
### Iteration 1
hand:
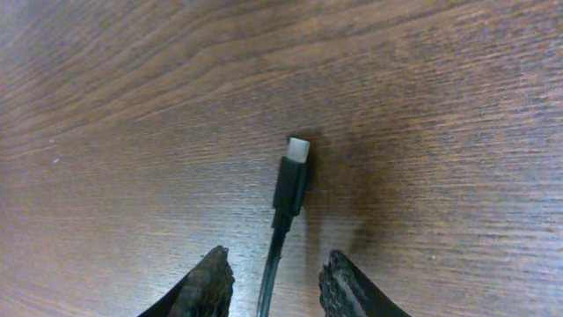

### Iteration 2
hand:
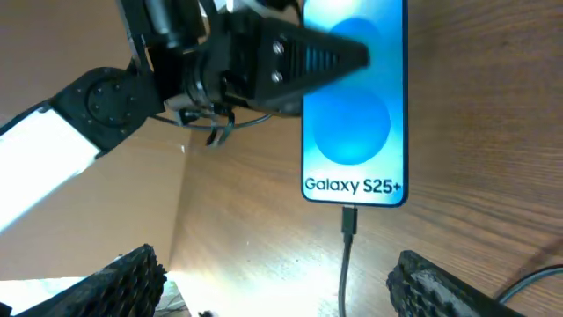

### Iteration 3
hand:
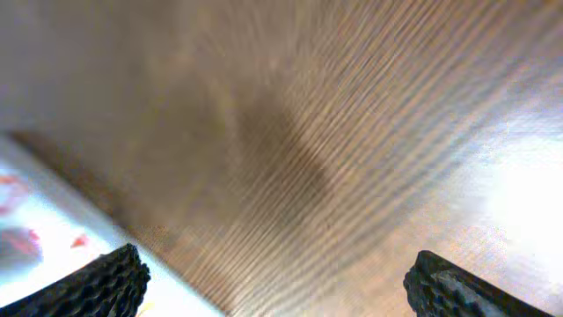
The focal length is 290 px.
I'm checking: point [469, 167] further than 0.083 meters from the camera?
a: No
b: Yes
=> b: Yes
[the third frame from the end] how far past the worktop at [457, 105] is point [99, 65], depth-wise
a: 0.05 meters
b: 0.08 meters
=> b: 0.08 meters
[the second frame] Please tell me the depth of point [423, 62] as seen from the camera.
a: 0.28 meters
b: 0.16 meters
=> a: 0.28 meters
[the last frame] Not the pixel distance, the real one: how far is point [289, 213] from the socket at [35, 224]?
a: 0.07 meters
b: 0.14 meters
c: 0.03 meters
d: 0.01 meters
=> b: 0.14 meters
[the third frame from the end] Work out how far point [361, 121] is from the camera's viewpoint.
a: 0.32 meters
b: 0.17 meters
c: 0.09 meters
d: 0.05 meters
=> c: 0.09 meters
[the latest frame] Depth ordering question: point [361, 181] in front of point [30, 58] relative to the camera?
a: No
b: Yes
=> b: Yes
